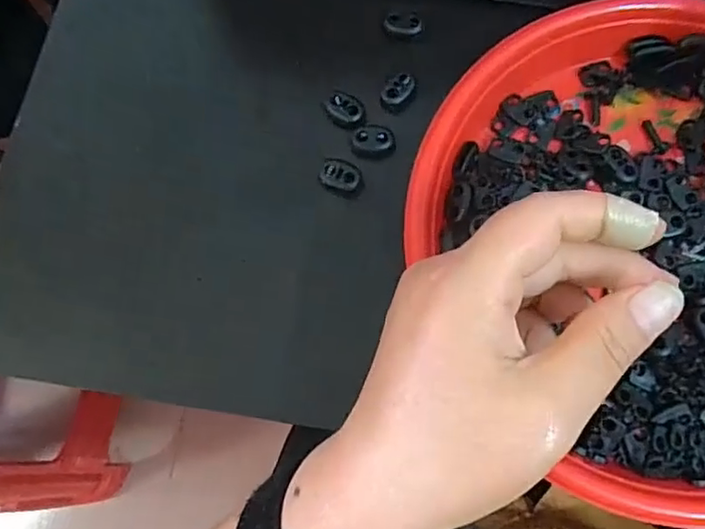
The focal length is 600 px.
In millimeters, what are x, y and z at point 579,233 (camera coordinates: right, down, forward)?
(76, -10, 193)

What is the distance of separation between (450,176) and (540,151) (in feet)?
0.165

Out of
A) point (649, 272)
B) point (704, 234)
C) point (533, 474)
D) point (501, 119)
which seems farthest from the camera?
point (501, 119)

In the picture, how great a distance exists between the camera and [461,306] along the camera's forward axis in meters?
0.184

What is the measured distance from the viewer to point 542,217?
0.615ft

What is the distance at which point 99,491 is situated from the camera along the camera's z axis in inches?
37.34

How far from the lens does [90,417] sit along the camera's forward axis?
0.897 m

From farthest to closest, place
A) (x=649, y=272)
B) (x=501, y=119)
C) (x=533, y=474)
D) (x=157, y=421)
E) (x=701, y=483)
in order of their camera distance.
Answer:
1. (x=157, y=421)
2. (x=501, y=119)
3. (x=701, y=483)
4. (x=649, y=272)
5. (x=533, y=474)

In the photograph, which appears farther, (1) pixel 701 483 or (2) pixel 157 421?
(2) pixel 157 421

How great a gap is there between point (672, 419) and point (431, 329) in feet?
0.465

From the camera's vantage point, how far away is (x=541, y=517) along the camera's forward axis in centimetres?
34.9

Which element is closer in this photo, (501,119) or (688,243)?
(688,243)

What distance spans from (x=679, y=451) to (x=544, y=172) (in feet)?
0.460

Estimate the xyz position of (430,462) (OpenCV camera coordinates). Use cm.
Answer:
(2.5, 6.1, 18.4)

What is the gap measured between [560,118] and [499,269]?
147 millimetres

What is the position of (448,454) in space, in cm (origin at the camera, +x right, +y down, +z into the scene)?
(3.0, 5.8, 18.1)

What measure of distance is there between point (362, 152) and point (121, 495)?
866 mm

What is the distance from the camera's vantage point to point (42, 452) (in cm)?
109.8

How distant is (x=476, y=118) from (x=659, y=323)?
0.152 meters

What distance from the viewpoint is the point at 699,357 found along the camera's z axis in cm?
25.4

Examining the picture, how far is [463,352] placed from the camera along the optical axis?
0.595 ft

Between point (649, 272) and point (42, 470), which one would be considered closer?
point (649, 272)

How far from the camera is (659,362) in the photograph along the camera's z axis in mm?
257
